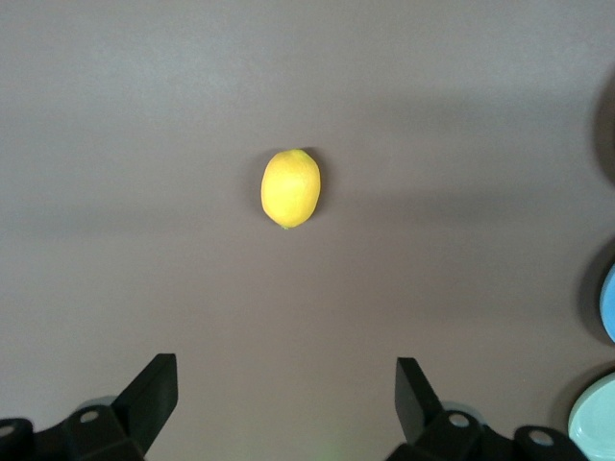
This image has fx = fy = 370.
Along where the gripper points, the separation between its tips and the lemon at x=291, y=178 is 0.220 m.
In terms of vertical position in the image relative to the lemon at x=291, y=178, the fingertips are further down.
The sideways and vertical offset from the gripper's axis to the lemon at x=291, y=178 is 0.009 m to the left and 0.100 m up.
